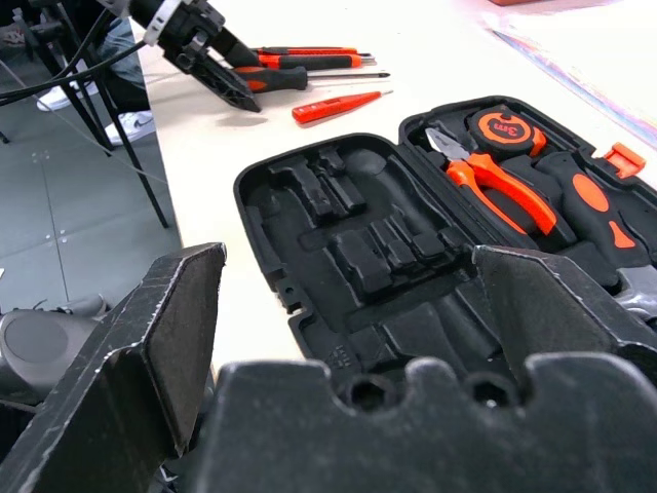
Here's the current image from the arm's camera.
> Determine the distance from the point at (318, 85) to the point at (510, 345). I need it in centimeters. A rough figure will do.
41 centimeters
> Farther one, the point at (510, 345) or the point at (230, 143)?
The point at (230, 143)
> depth from camera for the point at (281, 280)
I need it in centimeters. A rough figure will do.
25 centimeters
> What is the distance between the camera and the point at (317, 178) in centimeters? A rough figure will do.
33 centimeters
> Depth estimate for the point at (318, 85), please. I need it in centimeters. A rough figure will do.
44 centimeters
> Taking 20 centimeters as the threshold, is the point at (273, 188) beyond it from the camera? Answer yes or no.
Yes
